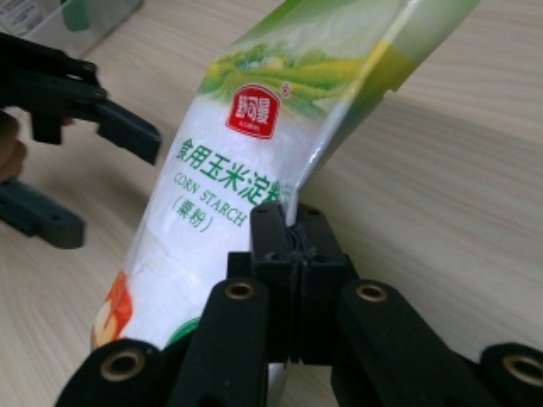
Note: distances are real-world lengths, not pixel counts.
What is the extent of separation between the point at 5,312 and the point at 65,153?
13.6 centimetres

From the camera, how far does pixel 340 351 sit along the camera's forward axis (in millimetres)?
70

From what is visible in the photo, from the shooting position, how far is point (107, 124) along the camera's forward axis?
0.207 m

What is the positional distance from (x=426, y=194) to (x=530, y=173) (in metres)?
0.052

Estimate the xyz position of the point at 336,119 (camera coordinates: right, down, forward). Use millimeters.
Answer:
(15, -20, 89)

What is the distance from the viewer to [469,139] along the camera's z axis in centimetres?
22.0

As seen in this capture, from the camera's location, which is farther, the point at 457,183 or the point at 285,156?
the point at 457,183

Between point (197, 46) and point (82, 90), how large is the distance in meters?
0.162

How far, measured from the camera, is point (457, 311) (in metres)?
0.177

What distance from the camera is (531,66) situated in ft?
0.769

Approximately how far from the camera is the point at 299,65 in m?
0.100

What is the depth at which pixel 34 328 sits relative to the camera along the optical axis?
0.743 feet

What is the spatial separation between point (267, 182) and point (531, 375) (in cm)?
6.8

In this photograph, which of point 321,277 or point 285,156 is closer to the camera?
point 321,277

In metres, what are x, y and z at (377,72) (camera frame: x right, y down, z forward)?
(0.025, -0.031, 0.089)

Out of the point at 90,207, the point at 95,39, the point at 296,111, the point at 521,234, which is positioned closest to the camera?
the point at 296,111

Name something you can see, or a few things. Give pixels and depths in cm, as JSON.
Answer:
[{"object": "bag", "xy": [228, 178], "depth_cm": 11.3}]

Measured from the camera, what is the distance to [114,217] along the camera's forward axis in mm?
257
